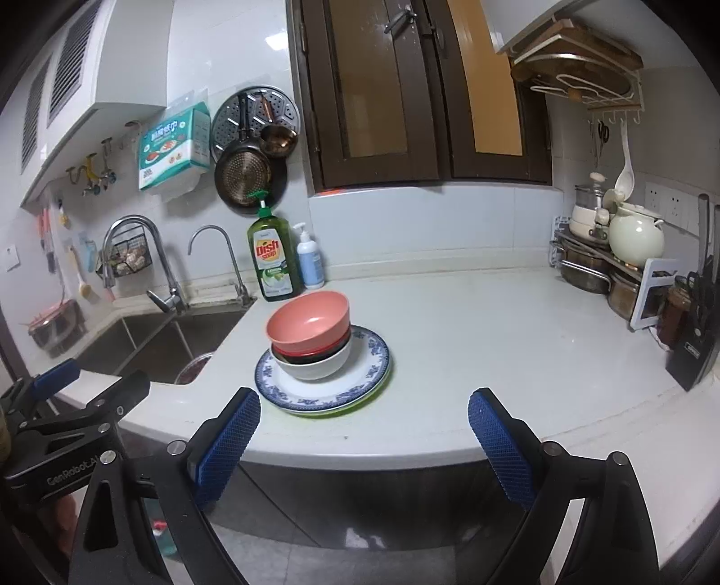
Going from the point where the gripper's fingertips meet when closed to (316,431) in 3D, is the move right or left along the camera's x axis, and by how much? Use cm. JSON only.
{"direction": "left", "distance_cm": 6.3}

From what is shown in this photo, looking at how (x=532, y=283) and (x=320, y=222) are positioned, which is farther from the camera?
(x=320, y=222)

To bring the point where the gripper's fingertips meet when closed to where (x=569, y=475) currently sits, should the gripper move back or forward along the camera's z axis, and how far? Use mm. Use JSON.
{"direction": "back", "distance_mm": 79}

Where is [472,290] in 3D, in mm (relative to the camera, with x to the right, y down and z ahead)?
(266, -45, 641)

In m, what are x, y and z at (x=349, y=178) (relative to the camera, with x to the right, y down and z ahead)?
(-0.039, -0.364, 0.711)

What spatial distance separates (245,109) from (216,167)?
187mm

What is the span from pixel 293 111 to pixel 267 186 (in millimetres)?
221

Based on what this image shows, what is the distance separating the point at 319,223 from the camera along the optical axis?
2.424 ft

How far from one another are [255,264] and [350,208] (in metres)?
0.29

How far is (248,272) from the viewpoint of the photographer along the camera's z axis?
32.10 inches

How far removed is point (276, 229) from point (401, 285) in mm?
346

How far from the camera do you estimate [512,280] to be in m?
0.67

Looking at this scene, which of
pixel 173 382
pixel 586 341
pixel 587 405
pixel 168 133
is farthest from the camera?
pixel 173 382

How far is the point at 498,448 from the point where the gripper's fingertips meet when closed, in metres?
0.07

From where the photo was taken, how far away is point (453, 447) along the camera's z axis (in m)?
0.29

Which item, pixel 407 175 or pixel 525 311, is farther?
pixel 407 175

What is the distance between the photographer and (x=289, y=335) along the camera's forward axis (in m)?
0.41

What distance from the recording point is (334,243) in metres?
0.77

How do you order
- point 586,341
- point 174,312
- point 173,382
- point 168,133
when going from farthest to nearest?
point 174,312
point 173,382
point 168,133
point 586,341

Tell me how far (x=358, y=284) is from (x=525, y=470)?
0.70m

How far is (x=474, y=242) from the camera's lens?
73.2 cm

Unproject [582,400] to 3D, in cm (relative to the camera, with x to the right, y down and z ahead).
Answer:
(31.9, 13.3, 29.6)

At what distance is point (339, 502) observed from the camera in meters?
0.39

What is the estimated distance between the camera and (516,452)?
6.7 centimetres

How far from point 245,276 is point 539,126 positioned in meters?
1.06

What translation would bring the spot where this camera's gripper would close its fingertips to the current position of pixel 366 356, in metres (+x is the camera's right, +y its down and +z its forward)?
(0.004, 0.039, 0.309)

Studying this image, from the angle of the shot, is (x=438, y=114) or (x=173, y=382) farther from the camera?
(x=173, y=382)
